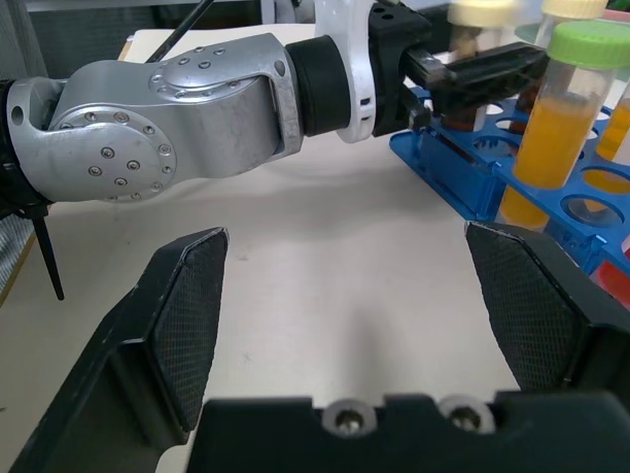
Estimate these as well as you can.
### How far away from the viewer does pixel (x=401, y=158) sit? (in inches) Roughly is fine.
12 inches

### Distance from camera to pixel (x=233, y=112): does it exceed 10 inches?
No

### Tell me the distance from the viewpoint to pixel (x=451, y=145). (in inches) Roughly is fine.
10 inches

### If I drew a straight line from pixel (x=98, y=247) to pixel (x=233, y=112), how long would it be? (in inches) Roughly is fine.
5 inches

